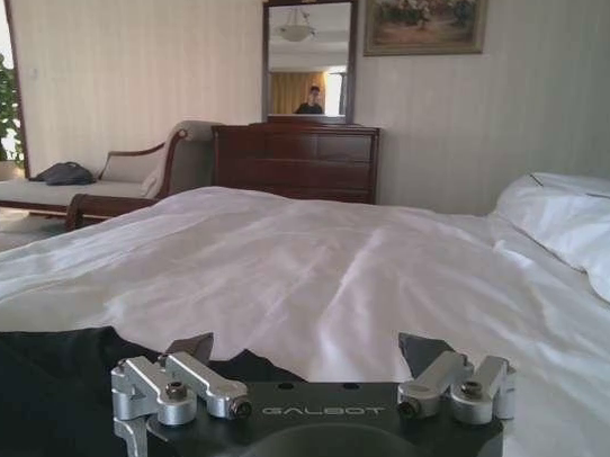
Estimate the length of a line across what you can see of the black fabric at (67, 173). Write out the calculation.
Real span ≈ 43.2 cm
Endpoints: (39, 173), (91, 173)
Apparent span = 91 - 39 = 52 px
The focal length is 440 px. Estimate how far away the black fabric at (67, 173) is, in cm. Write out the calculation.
Depth = focal length × real span / apparent span = 440 × 43.2 / 52 = 365.5 cm
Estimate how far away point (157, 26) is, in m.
3.494
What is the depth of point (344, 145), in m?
2.873
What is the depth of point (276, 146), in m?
2.989
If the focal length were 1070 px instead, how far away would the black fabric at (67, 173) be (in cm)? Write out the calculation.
Depth = focal length × real span / apparent span = 1070 × 43.2 / 52 = 888.9 cm
